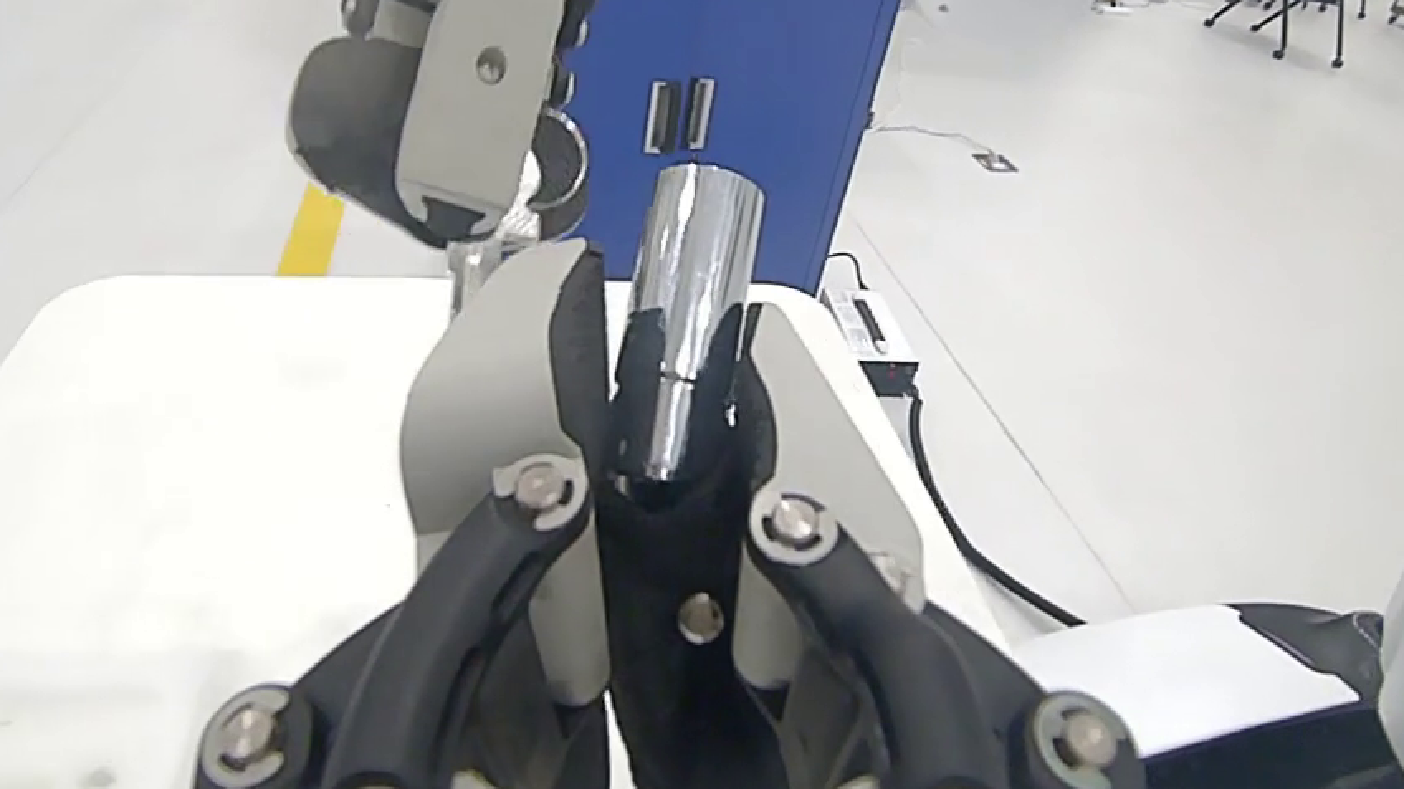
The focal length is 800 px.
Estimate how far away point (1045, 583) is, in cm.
131.8
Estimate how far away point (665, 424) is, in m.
0.12
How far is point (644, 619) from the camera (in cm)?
11.4
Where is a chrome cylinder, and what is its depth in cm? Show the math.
Pixel: (695, 260)
Edge pixels: (657, 489), (709, 166)
Span in the image = sqrt((709 - 657)^2 + (489 - 166)^2) = 327 px
Actual span: about 5.0 cm
Distance from the camera = focal length * actual span / span in the image = 800 * 5.0 / 327 = 12.2 cm
